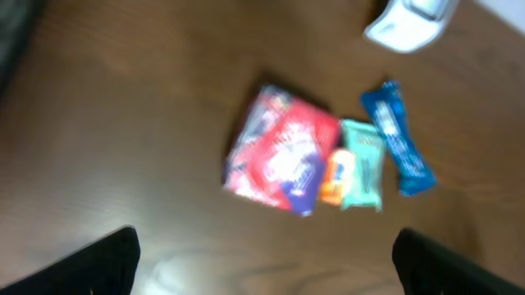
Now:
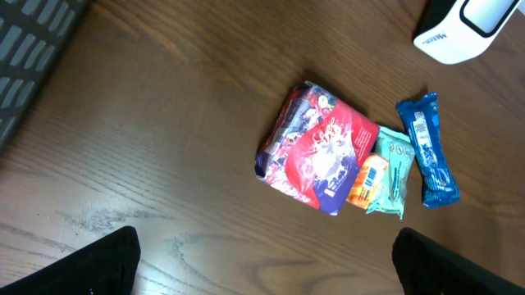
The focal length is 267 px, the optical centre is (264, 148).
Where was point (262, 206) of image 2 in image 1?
[234, 214]
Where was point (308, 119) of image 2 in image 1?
[265, 121]
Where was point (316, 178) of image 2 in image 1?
[281, 179]
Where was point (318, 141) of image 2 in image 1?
[278, 142]
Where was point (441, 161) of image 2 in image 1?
[412, 147]
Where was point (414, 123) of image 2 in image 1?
[379, 113]
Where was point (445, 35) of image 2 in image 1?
[393, 24]
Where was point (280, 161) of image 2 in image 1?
[240, 167]
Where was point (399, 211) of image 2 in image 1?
[376, 203]
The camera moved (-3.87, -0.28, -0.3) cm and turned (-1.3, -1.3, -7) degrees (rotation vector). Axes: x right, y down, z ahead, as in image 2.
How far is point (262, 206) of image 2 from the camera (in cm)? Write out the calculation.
Same point in image 1: (234, 214)
Lens distortion: small
Without the rotation = (234, 214) rotated by (1.3, 1.3, 7) degrees = (233, 204)
Disparity in x = 233 − 262 = -29 px
Pixels from centre = 233 − 264 = -31 px
Depth = (focal length × move right − pixels from centre × move ahead) ÷ disparity = (267 × (-3.87) − (-31) × (-0.3)) ÷ (-29) = (-1033.29 − 9.3) ÷ (-29) = -1042.59 ÷ (-29) = 36.0 cm
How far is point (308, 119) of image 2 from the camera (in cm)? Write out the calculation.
Same point in image 1: (265, 121)
Lens distortion: small
Without the rotation = (265, 121) rotated by (1.3, 1.3, 7) degrees = (275, 116)
Disparity in x = 275 − 308 = -33 px
Pixels from centre = 275 − 264 = 11 px
Depth = (focal length × move right − pixels from centre × move ahead) ÷ disparity = (267 × (-3.87) − 11 × (-0.3)) ÷ (-33) = (-1033.29 − (-3.3)) ÷ (-33) = -1029.99 ÷ (-33) = 31.2 cm
